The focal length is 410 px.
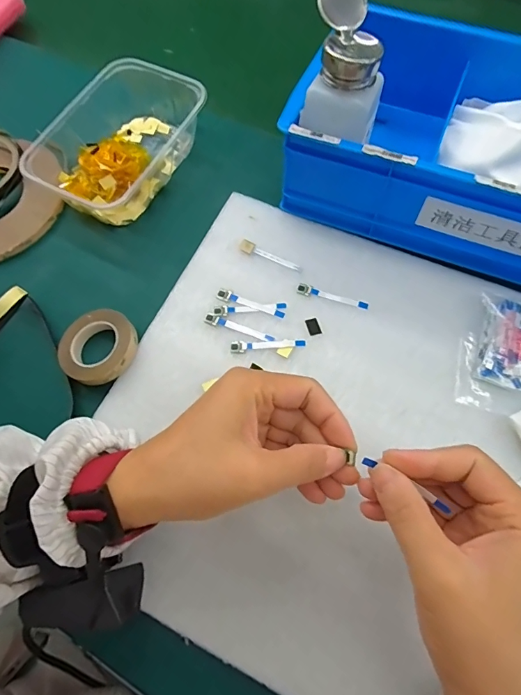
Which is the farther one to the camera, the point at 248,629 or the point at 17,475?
the point at 248,629

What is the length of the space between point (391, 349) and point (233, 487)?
0.179 meters

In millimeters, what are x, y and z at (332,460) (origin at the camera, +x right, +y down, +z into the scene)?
(41, 64, 234)

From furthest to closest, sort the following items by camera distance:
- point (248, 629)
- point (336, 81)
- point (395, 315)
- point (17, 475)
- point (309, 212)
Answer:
point (309, 212) > point (395, 315) > point (336, 81) > point (248, 629) > point (17, 475)

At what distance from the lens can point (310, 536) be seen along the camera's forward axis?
286 millimetres

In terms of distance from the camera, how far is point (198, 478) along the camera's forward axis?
0.689 ft

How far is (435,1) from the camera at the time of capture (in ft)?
2.088

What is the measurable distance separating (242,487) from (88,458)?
92 mm

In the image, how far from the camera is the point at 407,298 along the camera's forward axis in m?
0.344

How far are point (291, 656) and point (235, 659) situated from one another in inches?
1.38

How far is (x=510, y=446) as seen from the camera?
0.296 m

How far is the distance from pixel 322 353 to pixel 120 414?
6.49 inches

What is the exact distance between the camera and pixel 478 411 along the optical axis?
306 mm

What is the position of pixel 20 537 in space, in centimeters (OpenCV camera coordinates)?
(-13.1, 10.3, 22.6)

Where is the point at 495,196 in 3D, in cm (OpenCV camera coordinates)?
(16.6, -10.7, 29.2)

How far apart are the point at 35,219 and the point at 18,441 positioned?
23.6cm

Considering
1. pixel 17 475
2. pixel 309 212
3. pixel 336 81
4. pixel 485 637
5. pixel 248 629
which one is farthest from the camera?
pixel 309 212

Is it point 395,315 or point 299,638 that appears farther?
point 395,315

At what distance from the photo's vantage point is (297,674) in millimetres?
253

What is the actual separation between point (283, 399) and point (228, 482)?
57 mm

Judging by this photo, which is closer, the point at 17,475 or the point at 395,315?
the point at 17,475

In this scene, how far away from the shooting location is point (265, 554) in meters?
0.283

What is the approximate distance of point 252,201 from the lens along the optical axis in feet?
1.276
